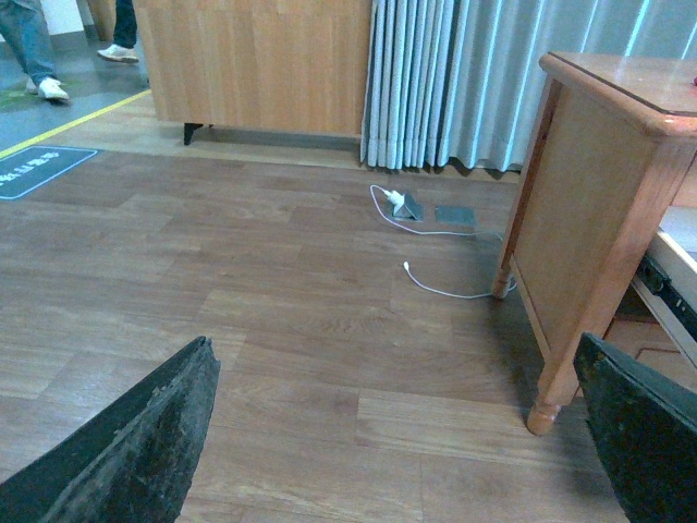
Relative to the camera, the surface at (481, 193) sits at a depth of 1.6 m.
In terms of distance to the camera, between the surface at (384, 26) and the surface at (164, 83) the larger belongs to the surface at (164, 83).
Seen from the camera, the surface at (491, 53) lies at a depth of 1.4 m.
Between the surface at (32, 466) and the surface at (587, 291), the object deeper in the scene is the surface at (587, 291).
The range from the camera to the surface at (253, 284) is 1.1 m.
